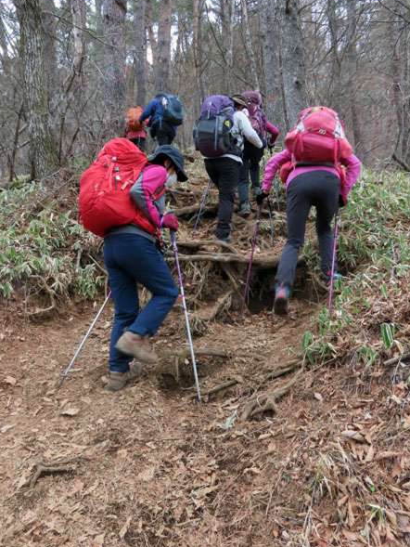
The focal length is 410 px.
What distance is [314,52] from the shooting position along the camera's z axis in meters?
15.7

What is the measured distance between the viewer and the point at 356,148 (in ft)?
46.9

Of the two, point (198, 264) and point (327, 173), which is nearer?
point (327, 173)

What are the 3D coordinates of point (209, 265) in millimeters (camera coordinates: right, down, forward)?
(49, -112, 5384)

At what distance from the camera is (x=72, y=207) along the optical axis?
6.32 m

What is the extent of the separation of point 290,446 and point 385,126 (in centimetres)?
2231

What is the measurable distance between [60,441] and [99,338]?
155 cm

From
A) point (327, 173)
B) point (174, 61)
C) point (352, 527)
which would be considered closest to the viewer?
point (352, 527)

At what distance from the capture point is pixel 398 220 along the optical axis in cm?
503

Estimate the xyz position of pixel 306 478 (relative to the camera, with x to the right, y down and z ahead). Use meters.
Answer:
(0.61, 1.23, 2.50)

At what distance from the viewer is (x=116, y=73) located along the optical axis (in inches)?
307

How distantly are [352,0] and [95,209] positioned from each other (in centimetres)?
823

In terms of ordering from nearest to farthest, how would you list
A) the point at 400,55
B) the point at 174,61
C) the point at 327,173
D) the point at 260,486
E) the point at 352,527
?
the point at 352,527 < the point at 260,486 < the point at 327,173 < the point at 400,55 < the point at 174,61

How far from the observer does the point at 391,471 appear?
7.67 ft

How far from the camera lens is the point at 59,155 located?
7165mm

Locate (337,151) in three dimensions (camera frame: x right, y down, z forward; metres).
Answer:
(1.25, -1.16, 3.92)

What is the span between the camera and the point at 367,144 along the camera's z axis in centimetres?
2161

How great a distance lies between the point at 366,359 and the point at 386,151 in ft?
65.6

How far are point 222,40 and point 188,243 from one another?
48.0ft

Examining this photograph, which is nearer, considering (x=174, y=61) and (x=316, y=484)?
(x=316, y=484)

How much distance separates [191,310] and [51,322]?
169 centimetres

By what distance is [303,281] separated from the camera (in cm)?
504
